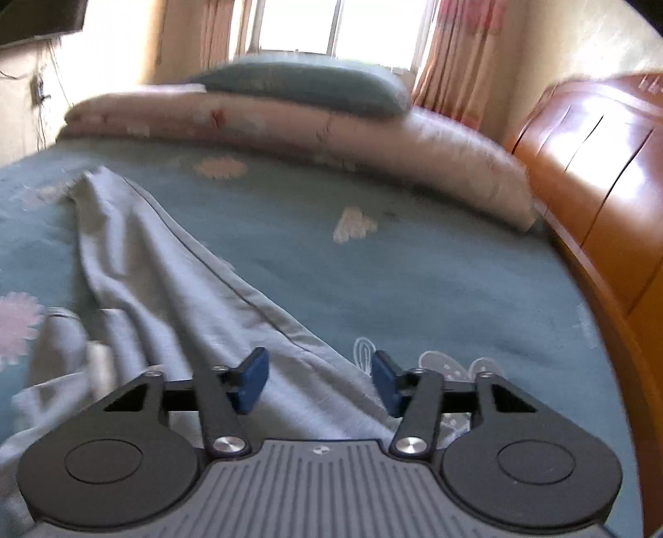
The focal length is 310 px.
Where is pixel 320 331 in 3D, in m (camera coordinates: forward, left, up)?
(0.334, 0.000, -0.052)

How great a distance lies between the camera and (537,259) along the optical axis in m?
0.577

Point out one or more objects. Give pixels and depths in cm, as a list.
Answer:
- pillows (298, 120): 71.5 cm

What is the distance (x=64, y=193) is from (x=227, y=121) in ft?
1.593

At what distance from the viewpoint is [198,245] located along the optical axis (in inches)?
16.75

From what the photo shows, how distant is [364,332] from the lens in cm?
34.3

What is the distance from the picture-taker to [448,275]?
0.462 metres

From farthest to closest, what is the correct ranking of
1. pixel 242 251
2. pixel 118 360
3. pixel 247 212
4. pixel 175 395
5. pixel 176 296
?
pixel 247 212, pixel 242 251, pixel 176 296, pixel 118 360, pixel 175 395

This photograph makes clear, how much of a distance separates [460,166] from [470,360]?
538 millimetres

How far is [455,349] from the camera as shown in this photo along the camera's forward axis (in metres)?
0.340

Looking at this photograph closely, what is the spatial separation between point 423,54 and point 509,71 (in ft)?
2.101

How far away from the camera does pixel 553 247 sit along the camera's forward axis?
24.97 inches

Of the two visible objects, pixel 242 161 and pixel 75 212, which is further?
pixel 242 161

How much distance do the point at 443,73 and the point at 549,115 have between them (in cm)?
107.3

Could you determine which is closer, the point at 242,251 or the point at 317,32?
the point at 242,251

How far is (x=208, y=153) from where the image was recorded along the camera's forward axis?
77.7 centimetres

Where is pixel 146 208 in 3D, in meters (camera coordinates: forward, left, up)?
(0.485, 0.316, 0.136)

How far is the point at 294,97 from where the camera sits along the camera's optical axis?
29.15 inches
